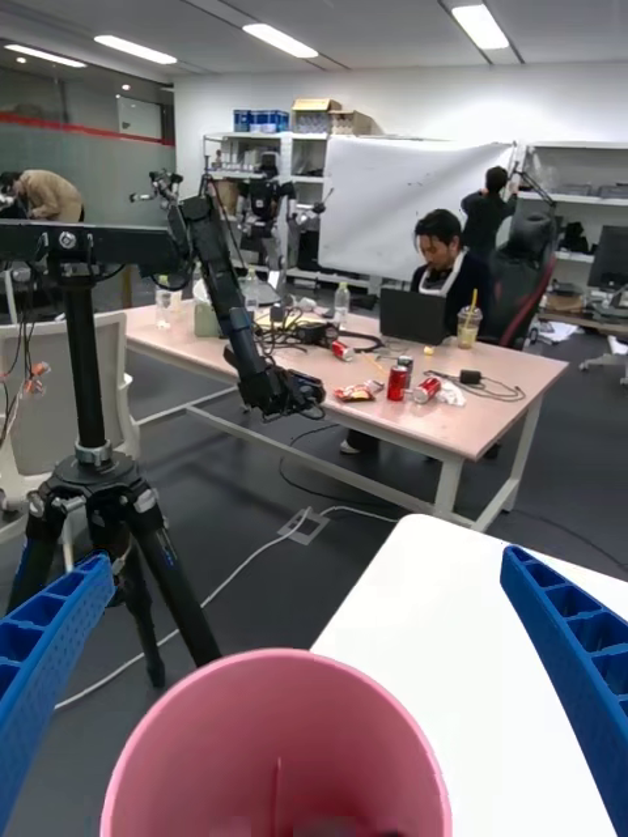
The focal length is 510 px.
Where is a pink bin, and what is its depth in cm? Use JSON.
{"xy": [255, 742], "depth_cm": 33.1}
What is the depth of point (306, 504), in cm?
232.8
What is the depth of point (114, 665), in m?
1.47
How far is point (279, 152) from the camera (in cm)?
680.2
